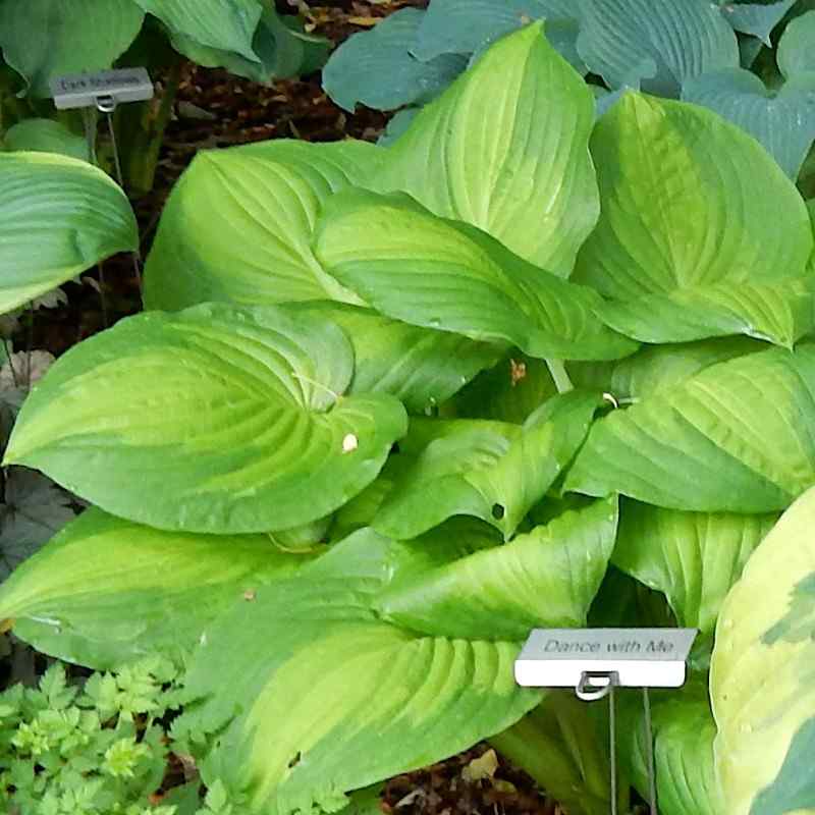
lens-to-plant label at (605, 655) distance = 1.076 m
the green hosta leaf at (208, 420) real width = 0.129 m
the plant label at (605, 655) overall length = 0.088 m
